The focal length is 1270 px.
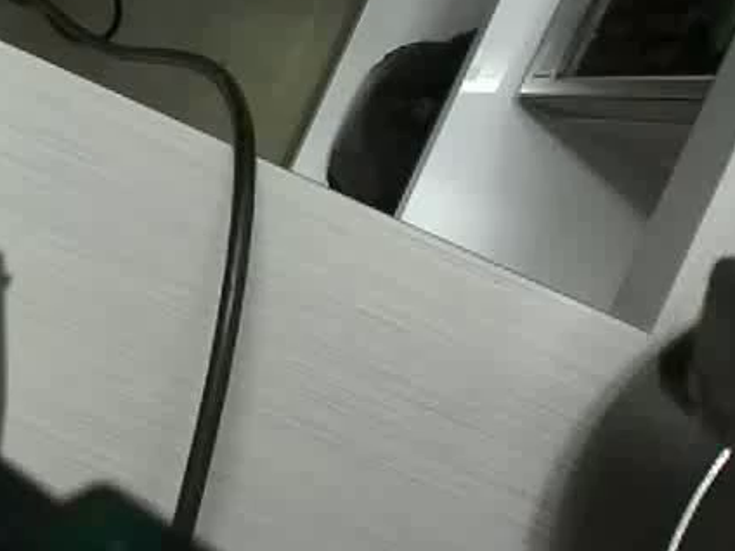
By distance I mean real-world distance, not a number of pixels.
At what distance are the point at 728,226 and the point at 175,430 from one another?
249mm

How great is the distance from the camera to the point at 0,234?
0.493 m

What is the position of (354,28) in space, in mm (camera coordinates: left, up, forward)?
(15, 283, 1463)

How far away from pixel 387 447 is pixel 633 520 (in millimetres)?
96

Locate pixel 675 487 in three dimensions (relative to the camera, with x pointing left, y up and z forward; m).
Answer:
(-0.105, -0.073, 0.489)

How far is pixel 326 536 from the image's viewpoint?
1.775 ft

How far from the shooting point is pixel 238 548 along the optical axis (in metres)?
0.533

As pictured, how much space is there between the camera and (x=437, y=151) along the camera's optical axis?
1.040 m

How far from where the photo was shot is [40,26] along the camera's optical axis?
1436 mm

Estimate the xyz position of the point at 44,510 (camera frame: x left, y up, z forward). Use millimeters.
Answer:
(25, -18, 98)

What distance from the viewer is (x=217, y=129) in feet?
4.949

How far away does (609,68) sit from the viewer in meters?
0.936

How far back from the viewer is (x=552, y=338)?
21.76 inches

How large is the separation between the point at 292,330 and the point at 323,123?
3.173ft

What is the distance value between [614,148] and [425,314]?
56.0 cm

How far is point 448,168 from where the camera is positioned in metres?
1.043
